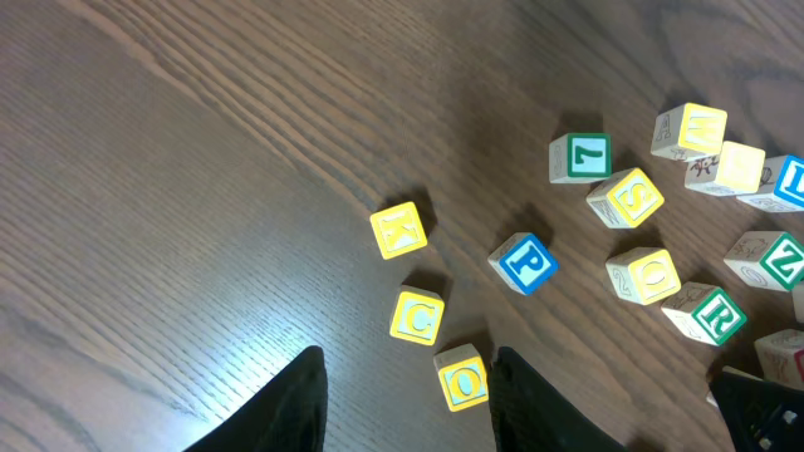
What's the approach-axis offset to the yellow block at (x=397, y=227) from the fingertips? Roughly is fine.
Roughly 6 inches
